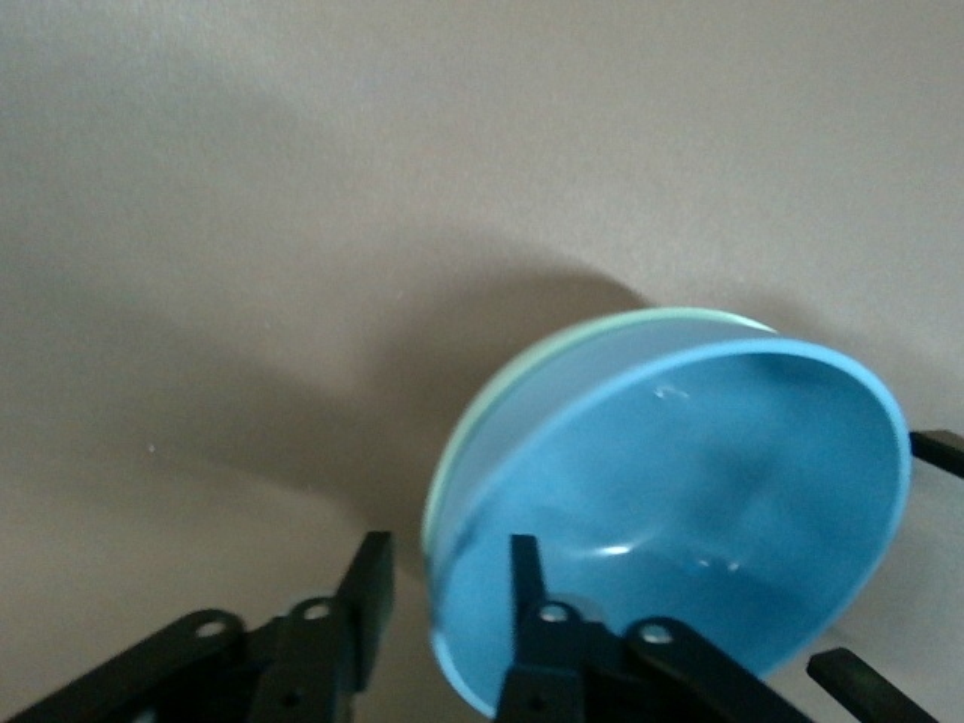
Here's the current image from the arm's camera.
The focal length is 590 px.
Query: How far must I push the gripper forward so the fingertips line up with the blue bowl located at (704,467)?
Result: 4.5 cm from the fingertips.
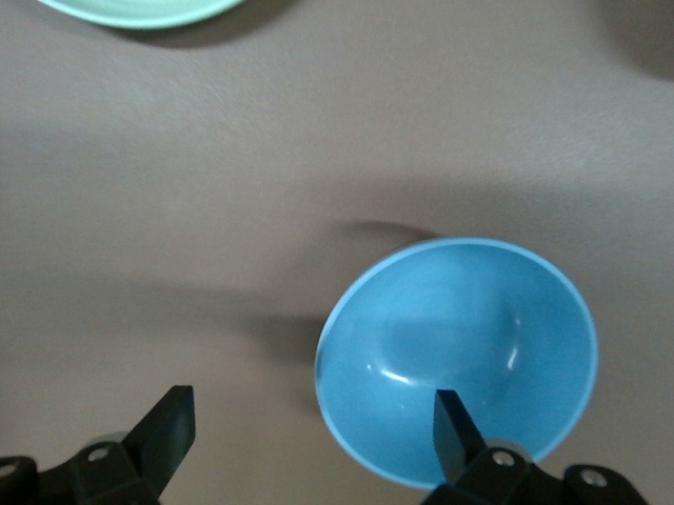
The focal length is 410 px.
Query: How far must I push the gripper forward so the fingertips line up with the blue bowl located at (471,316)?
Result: 7.8 cm from the fingertips.
